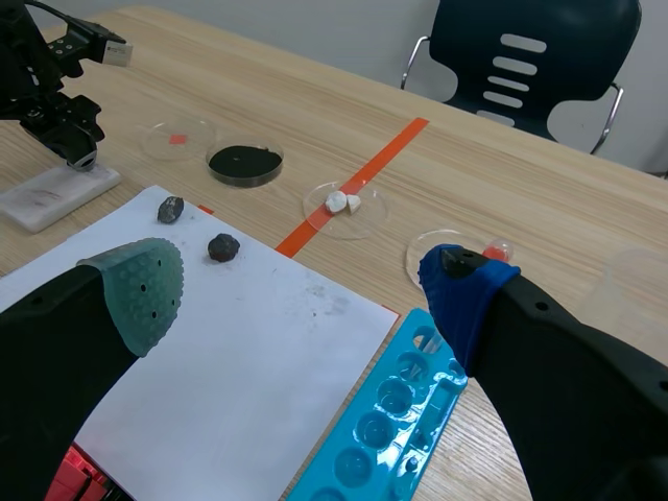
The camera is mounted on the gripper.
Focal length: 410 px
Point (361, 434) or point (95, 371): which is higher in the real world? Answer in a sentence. Point (95, 371) is higher.
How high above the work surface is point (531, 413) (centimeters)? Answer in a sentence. Its height is 20.7 cm.
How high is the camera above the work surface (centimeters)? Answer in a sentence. It's 29.0 cm up.
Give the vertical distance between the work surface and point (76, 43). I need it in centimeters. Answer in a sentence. Its height is 13.1 cm.
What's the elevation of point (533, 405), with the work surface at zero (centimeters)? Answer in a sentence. Its height is 20.9 cm.
